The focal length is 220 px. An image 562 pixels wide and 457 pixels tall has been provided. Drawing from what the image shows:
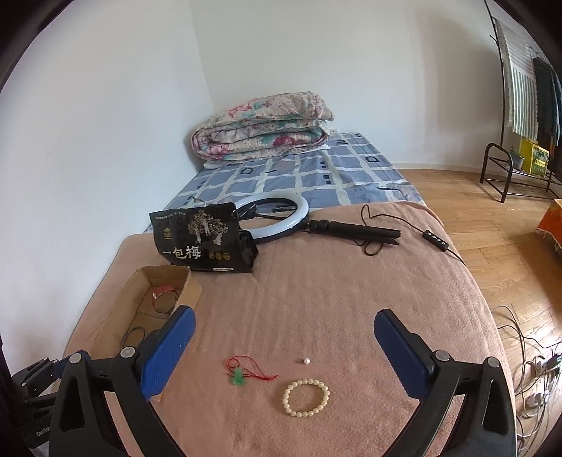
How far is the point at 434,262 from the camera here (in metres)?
0.363

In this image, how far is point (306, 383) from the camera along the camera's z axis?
24.9cm

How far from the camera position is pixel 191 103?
1021 millimetres

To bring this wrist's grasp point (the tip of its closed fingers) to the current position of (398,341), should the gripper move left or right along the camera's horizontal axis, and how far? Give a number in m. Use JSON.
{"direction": "right", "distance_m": 0.049}

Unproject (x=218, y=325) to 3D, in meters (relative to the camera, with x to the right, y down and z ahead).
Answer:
(-0.113, 0.142, 0.350)

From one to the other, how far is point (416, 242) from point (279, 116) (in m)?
0.833

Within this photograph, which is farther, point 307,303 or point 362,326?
point 307,303

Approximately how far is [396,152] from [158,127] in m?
1.578

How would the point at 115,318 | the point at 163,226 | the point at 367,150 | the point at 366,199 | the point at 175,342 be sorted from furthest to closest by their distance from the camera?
the point at 367,150
the point at 366,199
the point at 163,226
the point at 115,318
the point at 175,342

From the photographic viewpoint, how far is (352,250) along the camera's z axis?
43.8 centimetres

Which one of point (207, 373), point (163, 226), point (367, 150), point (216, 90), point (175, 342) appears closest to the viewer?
point (175, 342)

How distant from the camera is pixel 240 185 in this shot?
0.824 m

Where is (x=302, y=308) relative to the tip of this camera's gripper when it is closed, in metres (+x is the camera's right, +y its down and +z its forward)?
(0.033, 0.071, 0.224)

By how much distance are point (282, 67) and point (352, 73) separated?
0.475m

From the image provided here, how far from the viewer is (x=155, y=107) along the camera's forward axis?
73.1 centimetres

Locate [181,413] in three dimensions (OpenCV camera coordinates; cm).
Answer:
(-15.4, 25.5, 22.5)

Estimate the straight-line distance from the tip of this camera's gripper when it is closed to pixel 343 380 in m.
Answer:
0.205

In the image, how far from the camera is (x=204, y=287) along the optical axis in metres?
0.427

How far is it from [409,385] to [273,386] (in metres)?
0.249

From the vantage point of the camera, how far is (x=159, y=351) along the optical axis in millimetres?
69

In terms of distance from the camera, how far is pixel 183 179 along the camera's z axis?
100.7cm

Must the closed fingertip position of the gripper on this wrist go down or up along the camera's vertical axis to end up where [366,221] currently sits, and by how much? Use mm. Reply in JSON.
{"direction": "up", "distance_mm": 93}

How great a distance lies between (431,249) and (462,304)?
151 millimetres

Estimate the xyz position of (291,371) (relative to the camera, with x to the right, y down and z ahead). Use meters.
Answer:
(0.012, 0.180, 0.270)

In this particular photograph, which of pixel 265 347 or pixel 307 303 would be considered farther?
pixel 307 303

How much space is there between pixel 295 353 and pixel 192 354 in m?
0.174
